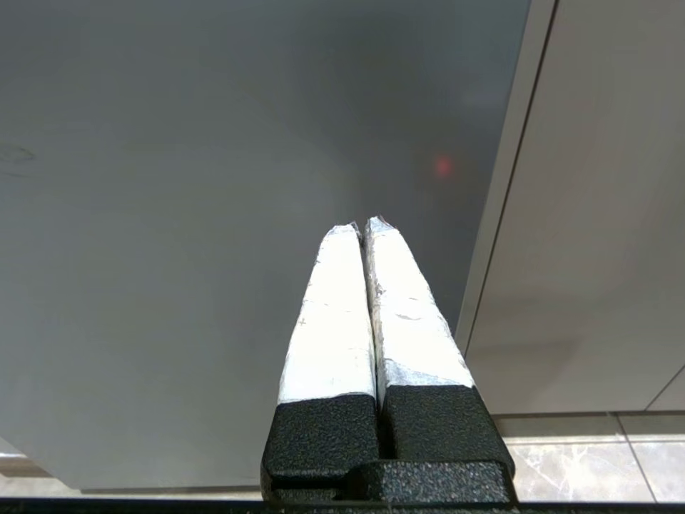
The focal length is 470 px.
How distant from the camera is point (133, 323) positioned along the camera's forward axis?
0.394 m

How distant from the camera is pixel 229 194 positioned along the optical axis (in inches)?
12.14

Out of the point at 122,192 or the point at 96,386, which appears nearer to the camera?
the point at 122,192

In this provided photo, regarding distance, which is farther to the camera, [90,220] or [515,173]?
[515,173]

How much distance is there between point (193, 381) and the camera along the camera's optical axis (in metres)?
0.475

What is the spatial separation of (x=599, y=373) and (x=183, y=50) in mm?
695

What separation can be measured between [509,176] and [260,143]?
243mm

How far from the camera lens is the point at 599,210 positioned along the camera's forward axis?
1.516 feet

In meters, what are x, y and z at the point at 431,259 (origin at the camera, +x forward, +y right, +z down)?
(0.379, 0.071, 0.002)

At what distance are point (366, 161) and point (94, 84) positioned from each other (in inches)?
6.51

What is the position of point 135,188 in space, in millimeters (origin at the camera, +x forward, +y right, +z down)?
(296, -136, -45)

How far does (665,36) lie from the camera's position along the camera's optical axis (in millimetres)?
347

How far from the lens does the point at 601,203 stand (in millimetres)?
455

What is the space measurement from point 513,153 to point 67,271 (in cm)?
37.8

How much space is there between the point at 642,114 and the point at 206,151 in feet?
1.154

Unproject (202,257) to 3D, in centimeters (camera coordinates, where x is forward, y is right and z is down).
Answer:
(34.6, -10.8, 0.0)

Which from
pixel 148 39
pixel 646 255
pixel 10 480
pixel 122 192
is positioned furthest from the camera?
pixel 10 480

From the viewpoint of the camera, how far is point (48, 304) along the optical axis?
365mm

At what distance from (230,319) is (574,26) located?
0.350 m

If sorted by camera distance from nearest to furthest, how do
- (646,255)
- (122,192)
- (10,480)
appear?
(122,192), (646,255), (10,480)

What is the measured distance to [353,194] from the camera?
321mm

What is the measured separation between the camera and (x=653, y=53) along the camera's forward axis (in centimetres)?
35.5

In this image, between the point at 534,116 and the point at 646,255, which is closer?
the point at 534,116
